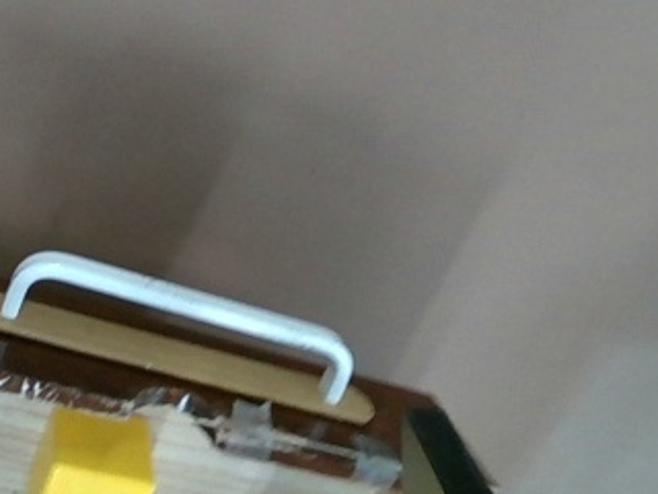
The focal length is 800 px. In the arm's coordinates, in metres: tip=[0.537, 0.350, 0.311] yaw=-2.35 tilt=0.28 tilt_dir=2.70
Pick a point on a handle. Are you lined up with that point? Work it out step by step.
Handle: pixel (62, 266)
Going straight down, the gripper lands at: (142, 40)
Offset right in the image ≈ -0.039 m
Offset up in the image ≈ -0.060 m
Image right, in the arm's axes = (cos(yaw), sin(yaw)) = (cos(-2.35), sin(-2.35)) = (-0.703, -0.711)
Image up, in the arm's axes = (-sin(yaw), cos(yaw)) = (0.711, -0.703)
Move = offset right × image right + offset up × image up = -0.039 × (-0.703, -0.711) + (-0.060) × (0.711, -0.703) = (-0.015, 0.070) m
Target = tip + move = (0.537, 0.350) + (-0.015, 0.070) = (0.522, 0.420) m
Distance to move = √((-0.015)² + 0.070²) = 0.072 m
Lined up (within 0.02 m)? 0.072 ≥ 0.02, so no
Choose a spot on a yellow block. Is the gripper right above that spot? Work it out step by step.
Yellow block: pixel (89, 482)
Going straight down, the gripper lands at: (142, 40)
Offset right in the image ≈ -0.034 m
Offset up in the image ≈ -0.155 m
Image right, in the arm's axes = (cos(yaw), sin(yaw)) = (cos(-2.35), sin(-2.35)) = (-0.703, -0.711)
Image up, in the arm's axes = (-sin(yaw), cos(yaw)) = (0.711, -0.703)
Move = offset right × image right + offset up × image up = -0.034 × (-0.703, -0.711) + (-0.155) × (0.711, -0.703) = (-0.086, 0.133) m
Target = tip + move = (0.537, 0.350) + (-0.086, 0.133) = (0.451, 0.483) m
Distance to move = √((-0.086)² + 0.133²) = 0.158 m
Lined up (within 0.02 m)? 0.158 ≥ 0.02, so no
